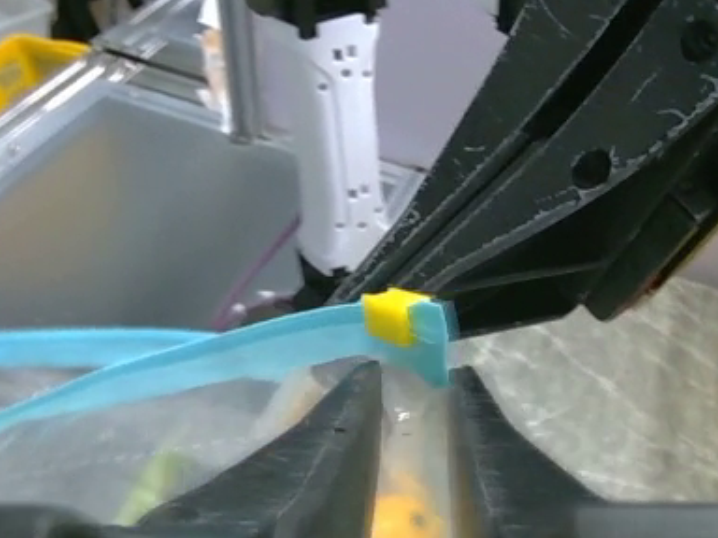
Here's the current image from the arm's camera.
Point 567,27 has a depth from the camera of 15.4 cm.
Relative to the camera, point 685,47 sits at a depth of 13.8 cm.
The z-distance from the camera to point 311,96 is 50.4 cm.
